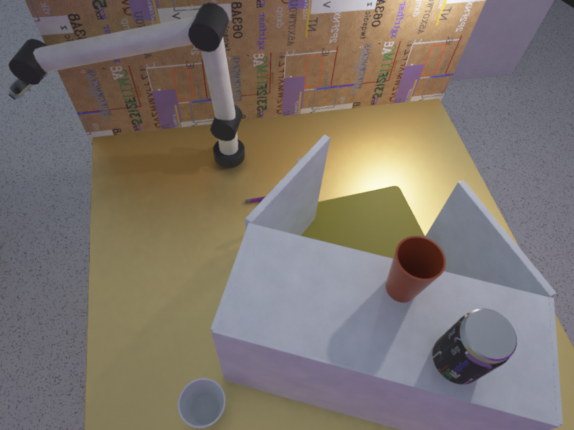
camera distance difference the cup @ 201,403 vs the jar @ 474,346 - 33.6cm
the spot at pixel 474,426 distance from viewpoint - 72.7cm
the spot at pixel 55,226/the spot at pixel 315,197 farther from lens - The spot at pixel 55,226
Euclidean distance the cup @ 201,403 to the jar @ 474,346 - 55.6cm
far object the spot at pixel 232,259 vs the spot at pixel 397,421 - The spot at pixel 232,259
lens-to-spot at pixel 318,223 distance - 112.7cm
